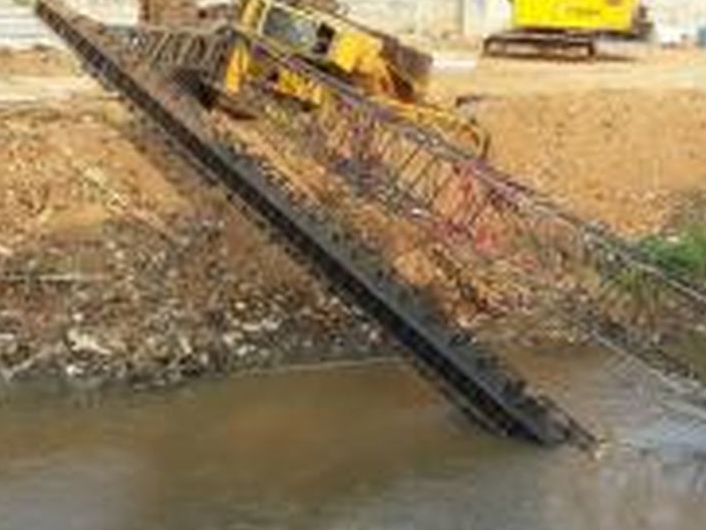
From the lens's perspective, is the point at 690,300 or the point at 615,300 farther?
the point at 615,300

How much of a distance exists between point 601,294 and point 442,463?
6.55 meters

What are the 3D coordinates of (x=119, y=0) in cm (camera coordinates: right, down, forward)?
(-490, -555, 4158)

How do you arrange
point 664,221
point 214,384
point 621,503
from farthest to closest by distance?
1. point 664,221
2. point 214,384
3. point 621,503

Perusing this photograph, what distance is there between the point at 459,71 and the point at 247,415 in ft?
55.8

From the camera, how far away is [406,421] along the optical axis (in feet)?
80.6

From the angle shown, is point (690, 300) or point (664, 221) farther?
point (664, 221)

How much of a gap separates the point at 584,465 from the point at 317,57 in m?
8.64

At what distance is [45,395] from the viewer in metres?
24.7

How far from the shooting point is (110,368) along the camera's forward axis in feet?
83.1

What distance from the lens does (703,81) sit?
136 feet

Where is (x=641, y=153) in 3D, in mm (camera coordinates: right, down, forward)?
(5080, -1966, 34510)

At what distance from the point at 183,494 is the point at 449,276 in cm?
793

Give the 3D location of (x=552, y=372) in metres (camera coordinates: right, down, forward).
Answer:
(2.73, 1.47, 26.89)

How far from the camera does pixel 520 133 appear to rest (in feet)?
112

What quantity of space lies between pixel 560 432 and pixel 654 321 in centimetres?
588

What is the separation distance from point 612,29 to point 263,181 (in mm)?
21791

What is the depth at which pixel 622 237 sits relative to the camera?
1237 inches

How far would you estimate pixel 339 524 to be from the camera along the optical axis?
2079cm

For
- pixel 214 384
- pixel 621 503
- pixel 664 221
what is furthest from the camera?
pixel 664 221

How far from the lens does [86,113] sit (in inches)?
1206

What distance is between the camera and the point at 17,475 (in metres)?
22.2

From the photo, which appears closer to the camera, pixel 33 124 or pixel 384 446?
pixel 384 446
